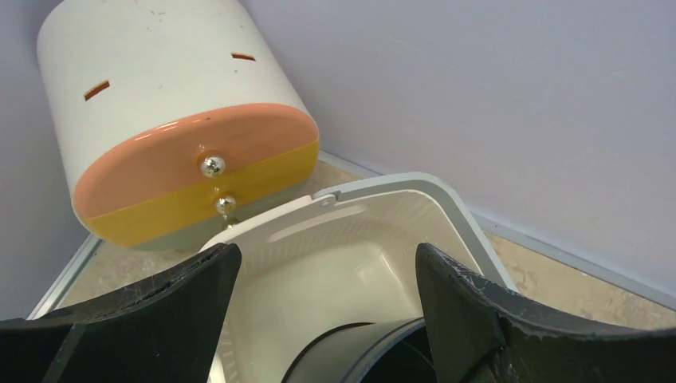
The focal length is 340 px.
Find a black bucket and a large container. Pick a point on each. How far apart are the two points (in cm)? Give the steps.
Black bucket: pixel (367, 353), depth ≈ 21.2 cm
Large container: pixel (184, 124), depth ≈ 24.4 cm
Offset in the image plane ≈ 19.6 cm
Depth offset = 24.4 - 21.2 = 3.2 cm
Total distance = sqrt(offset in the image plane^2 + depth offset^2) = sqrt(19.6^2 + 3.2^2) = 19.9 cm
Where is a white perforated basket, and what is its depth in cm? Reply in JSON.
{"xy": [327, 275], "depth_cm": 48.0}
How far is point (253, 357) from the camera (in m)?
0.42
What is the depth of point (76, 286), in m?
0.41
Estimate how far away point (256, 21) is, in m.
0.40
